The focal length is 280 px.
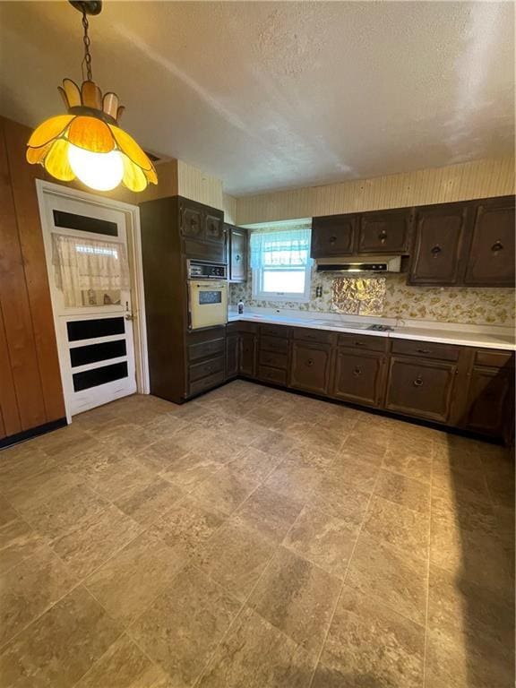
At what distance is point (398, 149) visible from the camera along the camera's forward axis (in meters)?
2.39

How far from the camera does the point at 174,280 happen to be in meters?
3.03

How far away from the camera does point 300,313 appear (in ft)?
13.3

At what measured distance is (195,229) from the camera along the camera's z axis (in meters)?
3.05

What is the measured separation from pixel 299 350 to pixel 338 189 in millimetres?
1941

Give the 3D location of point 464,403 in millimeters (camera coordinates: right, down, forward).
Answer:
(1956, 564, 2666)

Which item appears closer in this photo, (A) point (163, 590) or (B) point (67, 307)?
(A) point (163, 590)

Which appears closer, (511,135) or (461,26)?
(461,26)

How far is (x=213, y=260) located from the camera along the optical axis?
3348 millimetres

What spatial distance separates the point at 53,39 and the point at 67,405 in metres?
2.68

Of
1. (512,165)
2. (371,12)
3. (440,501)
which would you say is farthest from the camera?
(512,165)

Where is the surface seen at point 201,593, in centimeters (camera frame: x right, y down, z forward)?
(-27, 118, 133)

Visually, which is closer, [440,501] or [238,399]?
[440,501]

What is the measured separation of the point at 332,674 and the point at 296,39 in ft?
8.94

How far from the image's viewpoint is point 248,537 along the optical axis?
1627 millimetres

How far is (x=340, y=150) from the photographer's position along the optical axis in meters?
2.46

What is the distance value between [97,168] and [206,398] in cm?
262

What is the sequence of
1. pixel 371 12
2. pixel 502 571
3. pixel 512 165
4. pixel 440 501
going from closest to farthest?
pixel 371 12 → pixel 502 571 → pixel 440 501 → pixel 512 165

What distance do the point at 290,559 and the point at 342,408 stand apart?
2.02 meters

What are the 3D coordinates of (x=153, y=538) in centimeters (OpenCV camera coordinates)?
(-59, 111, 160)

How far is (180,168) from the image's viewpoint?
9.28 feet

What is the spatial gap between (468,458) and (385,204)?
2598 mm

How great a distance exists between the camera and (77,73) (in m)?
1.66
